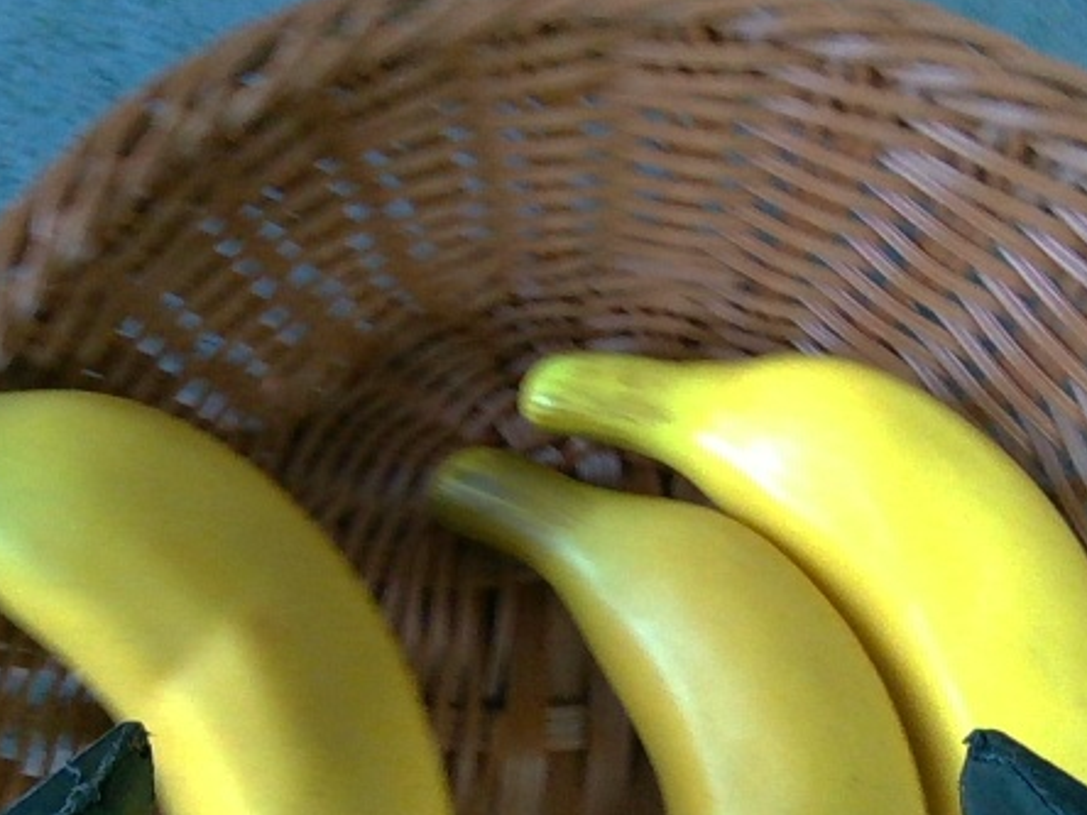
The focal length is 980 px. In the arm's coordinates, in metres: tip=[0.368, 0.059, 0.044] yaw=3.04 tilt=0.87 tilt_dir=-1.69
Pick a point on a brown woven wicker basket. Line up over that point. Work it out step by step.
Brown woven wicker basket: pixel (485, 160)
Going straight down, the gripper lands at: (509, 810)
Error right in the picture: about -0.008 m
Error up in the picture: about 0.106 m
Picture right, in the arm's axes = (cos(yaw), sin(yaw)) = (cos(3.04), sin(3.04)) = (-0.995, 0.101)
Picture up, in the arm's axes = (-sin(yaw), cos(yaw)) = (-0.101, -0.995)
Move = error right * picture right + error up * picture up = -0.008 * (-0.995, 0.101) + 0.106 * (-0.101, -0.995) = (-0.003, -0.106) m
New position = tip + move = (0.368, 0.059) + (-0.003, -0.106) = (0.365, -0.047) m
Length of the move = sqrt((-0.003)^2 + (-0.106)^2) = 0.106 m
Lined up to begin with (within 0.02 m)? 0.106 >= 0.02, so no
